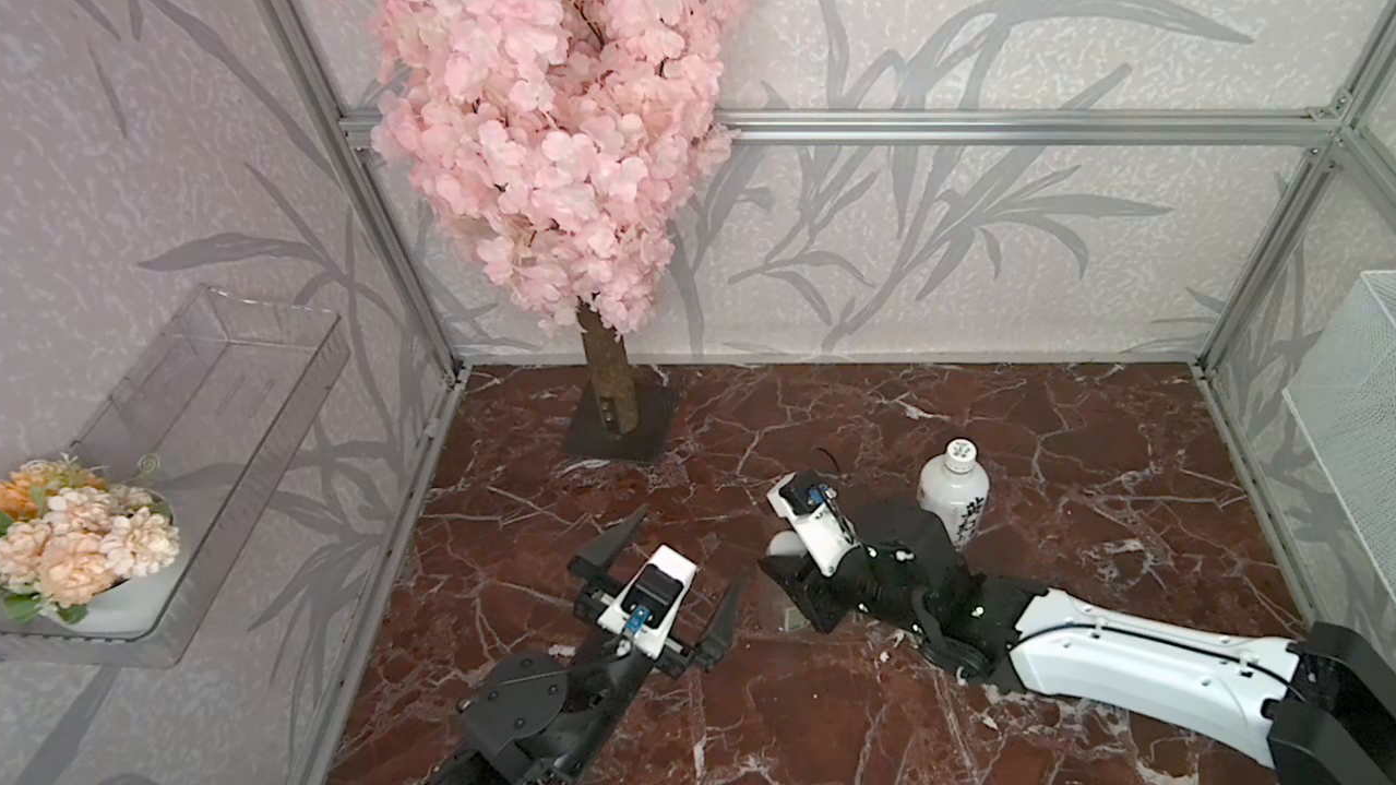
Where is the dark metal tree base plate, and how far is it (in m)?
(588, 436), 1.136 m
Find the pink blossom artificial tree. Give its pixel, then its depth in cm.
(579, 153), 65.0 cm
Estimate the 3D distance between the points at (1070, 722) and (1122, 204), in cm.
66.4
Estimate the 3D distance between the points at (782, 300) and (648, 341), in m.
0.224
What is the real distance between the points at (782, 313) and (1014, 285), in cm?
34.5
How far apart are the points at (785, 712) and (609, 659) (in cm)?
35.0
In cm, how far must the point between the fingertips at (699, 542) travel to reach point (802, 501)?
9.5
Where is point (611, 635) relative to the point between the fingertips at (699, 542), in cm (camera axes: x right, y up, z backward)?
-5.7, -6.1, 7.4
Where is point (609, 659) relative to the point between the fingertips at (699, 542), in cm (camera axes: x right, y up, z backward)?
-5.6, -7.6, 8.4
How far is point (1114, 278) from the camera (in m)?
1.173
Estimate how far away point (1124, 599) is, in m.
0.975
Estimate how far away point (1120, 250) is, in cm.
113.3
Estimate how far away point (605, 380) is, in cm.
105.7
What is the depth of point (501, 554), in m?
1.025
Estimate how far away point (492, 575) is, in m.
0.999
